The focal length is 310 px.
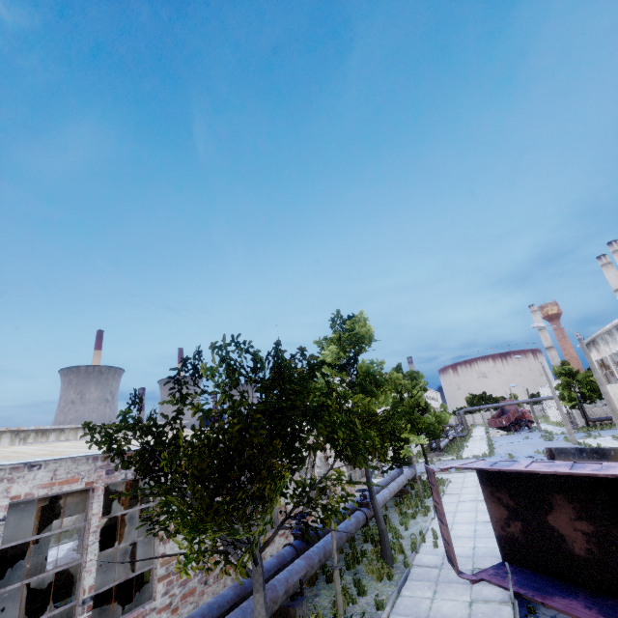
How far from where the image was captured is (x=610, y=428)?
42.8 m

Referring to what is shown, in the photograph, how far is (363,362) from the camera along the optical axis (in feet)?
43.7

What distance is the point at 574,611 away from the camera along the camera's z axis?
7273 millimetres

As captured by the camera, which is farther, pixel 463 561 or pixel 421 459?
pixel 421 459

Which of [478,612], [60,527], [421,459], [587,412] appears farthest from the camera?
[587,412]

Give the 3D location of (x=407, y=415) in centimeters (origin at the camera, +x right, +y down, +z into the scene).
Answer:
(405, 441, 1277)

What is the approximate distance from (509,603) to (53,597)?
16.5 metres

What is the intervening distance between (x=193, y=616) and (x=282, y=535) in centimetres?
732

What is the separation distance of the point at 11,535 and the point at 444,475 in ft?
93.8

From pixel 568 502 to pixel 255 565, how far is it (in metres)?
8.53

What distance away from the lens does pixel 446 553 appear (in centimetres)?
1074

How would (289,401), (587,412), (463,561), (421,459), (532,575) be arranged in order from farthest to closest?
(587,412)
(421,459)
(463,561)
(532,575)
(289,401)

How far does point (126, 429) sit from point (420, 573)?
10640 millimetres

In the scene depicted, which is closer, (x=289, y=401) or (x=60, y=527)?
(x=289, y=401)

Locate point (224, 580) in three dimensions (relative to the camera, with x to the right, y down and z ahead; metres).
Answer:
(-2.86, 9.21, 10.47)

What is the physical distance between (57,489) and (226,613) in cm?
509

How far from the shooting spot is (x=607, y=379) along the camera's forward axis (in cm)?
3269

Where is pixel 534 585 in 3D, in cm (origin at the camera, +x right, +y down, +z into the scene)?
(623, 764, 853)

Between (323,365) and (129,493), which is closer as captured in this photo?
(129,493)

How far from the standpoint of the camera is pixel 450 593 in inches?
353

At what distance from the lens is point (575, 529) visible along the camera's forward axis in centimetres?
830

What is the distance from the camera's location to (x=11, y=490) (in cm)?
660

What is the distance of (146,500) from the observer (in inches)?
1204
